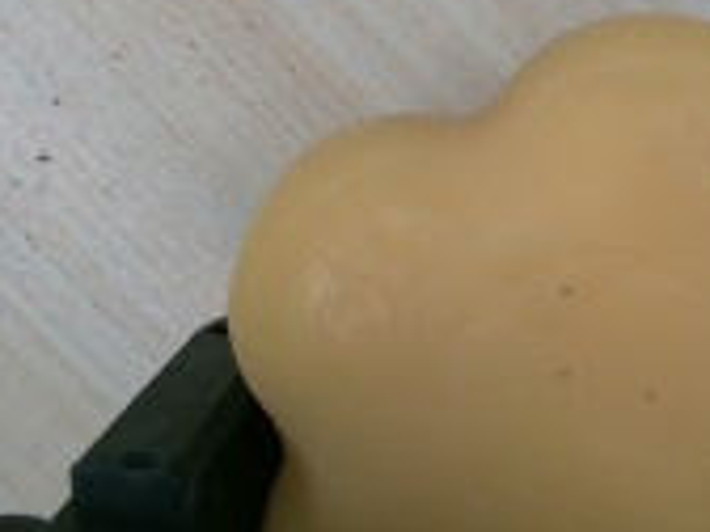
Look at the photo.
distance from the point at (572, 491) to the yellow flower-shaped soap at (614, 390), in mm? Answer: approx. 8 millimeters
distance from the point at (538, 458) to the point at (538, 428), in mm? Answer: approx. 2 millimeters
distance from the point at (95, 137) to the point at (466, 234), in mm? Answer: approx. 74 millimeters
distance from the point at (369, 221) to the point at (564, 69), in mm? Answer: approx. 19 millimeters
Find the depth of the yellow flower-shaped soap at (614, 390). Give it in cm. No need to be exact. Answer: approx. 6 centimeters
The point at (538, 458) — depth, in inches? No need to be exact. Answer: approx. 3 inches
